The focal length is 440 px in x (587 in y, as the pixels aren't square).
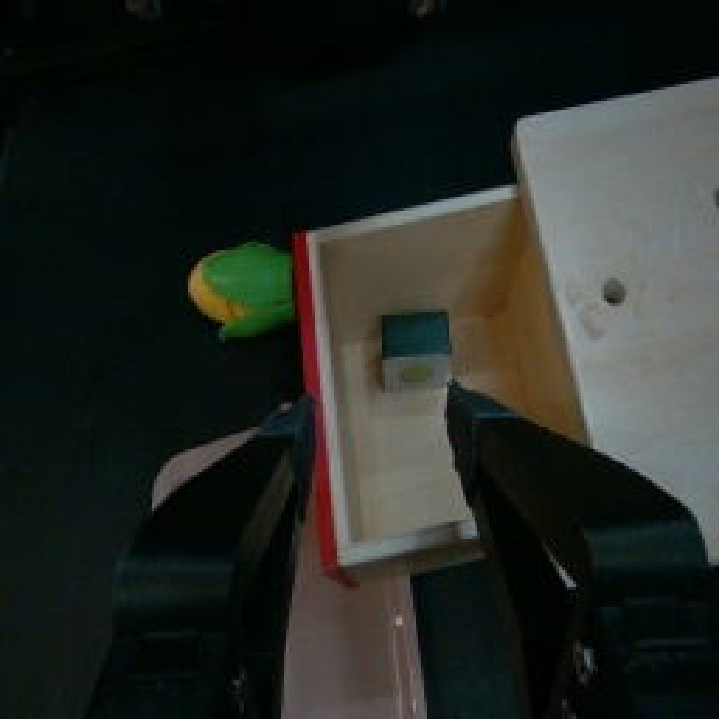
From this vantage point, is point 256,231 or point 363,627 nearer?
point 363,627

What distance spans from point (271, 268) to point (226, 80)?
0.603 ft

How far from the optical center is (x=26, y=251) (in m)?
0.338

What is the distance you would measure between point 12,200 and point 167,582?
40.3cm

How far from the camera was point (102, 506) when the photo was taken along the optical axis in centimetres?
26.8

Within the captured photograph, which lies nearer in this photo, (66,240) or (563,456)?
(563,456)

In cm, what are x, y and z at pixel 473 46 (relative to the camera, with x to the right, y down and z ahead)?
(9.5, -20.0, 37.5)

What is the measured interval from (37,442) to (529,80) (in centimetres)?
41.4

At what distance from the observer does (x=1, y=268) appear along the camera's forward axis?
33.5cm

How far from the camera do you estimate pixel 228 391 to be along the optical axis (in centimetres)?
28.6

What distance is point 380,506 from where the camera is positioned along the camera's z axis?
23.4 cm

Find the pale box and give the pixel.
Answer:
(602,254)

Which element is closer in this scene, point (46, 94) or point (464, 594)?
point (464, 594)

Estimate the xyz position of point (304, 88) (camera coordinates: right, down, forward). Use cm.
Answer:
(-4.9, -17.1, 37.3)

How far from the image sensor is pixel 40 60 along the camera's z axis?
1.298 feet

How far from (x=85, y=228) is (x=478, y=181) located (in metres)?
0.303

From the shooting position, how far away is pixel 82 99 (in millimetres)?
392

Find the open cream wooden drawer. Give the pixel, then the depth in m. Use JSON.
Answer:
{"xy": [405, 456], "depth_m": 0.243}

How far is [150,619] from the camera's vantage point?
0.229 feet
